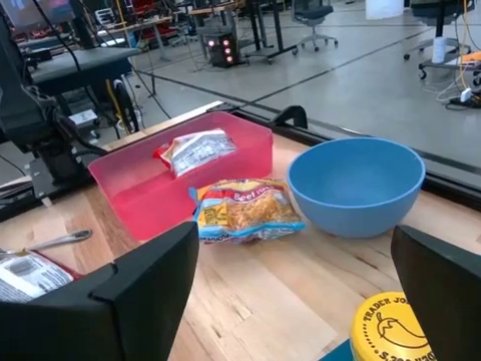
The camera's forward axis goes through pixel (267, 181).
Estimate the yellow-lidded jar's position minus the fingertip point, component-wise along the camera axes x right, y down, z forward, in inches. (2.2, 2.1, 2.1)
